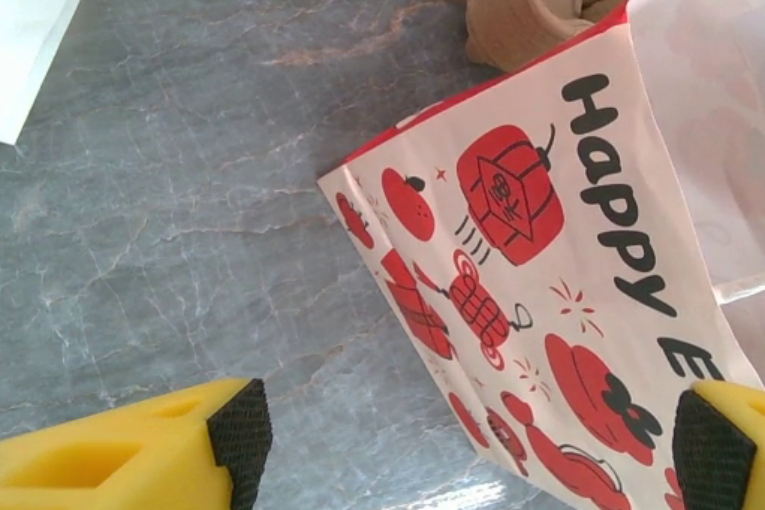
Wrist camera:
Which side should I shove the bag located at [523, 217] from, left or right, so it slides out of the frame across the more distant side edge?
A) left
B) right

B

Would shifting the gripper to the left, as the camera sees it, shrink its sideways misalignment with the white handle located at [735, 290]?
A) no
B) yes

A

